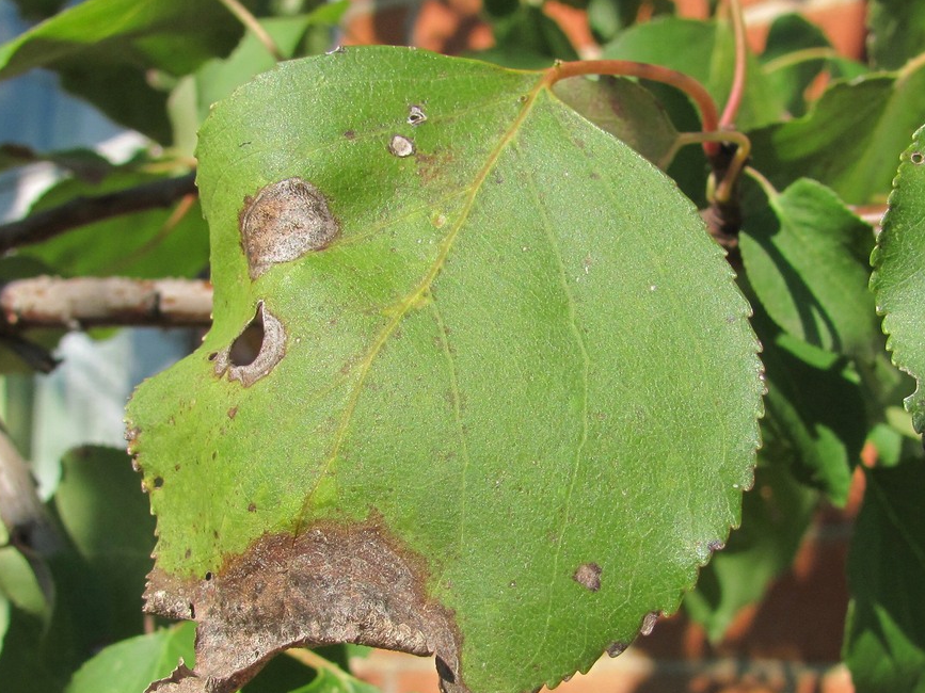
For a 10 cm opening, is the green leaf near (442, 380) narrow enough?
Options: Yes | No
Answer: Yes
